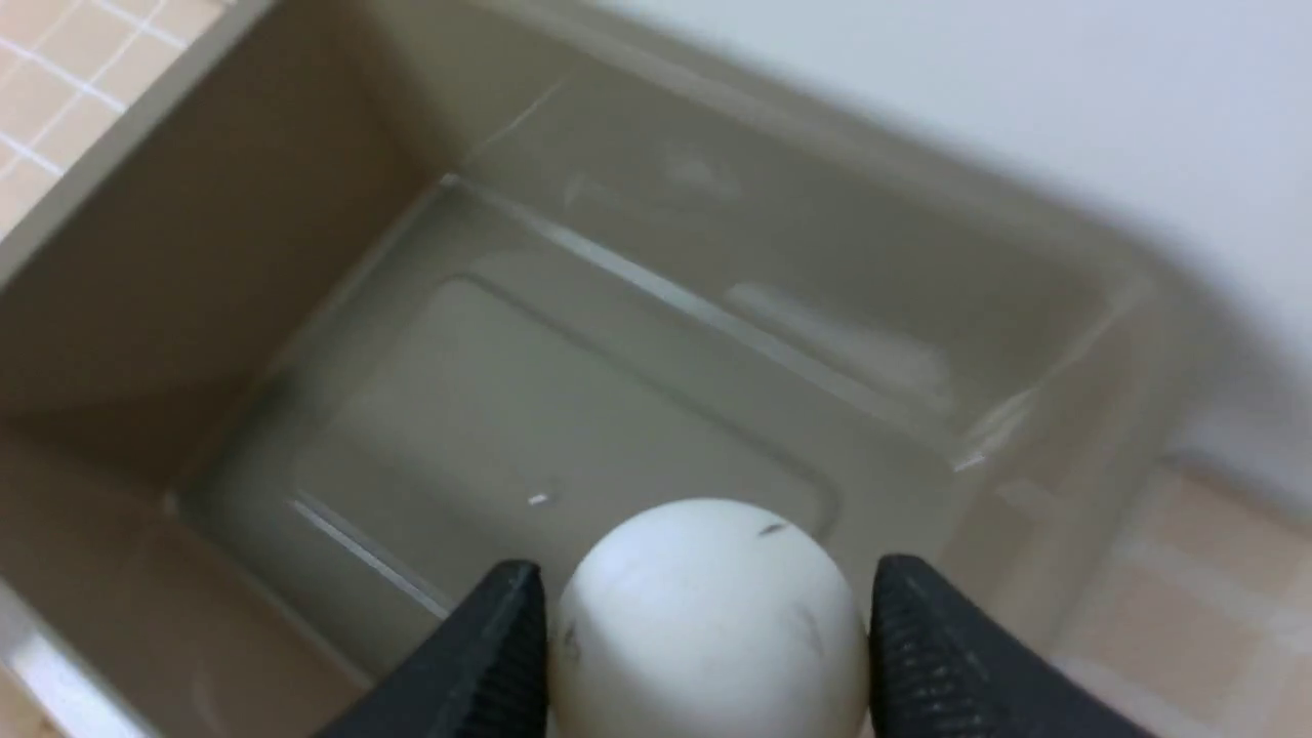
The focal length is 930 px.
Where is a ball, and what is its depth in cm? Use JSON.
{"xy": [708, 633], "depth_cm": 9.8}
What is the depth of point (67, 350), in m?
0.29
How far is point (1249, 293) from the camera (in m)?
0.22
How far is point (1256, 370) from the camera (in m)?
0.24
